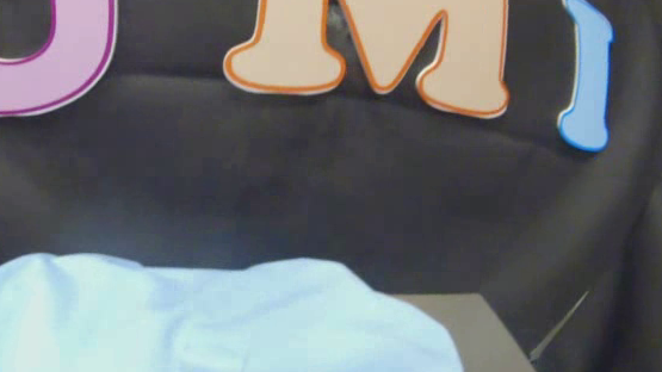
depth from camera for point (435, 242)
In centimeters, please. 47.8
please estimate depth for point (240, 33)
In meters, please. 0.325
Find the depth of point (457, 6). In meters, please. 0.343
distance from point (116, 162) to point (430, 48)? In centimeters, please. 34.5
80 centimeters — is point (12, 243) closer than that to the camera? yes
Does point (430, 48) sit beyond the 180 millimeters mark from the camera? yes
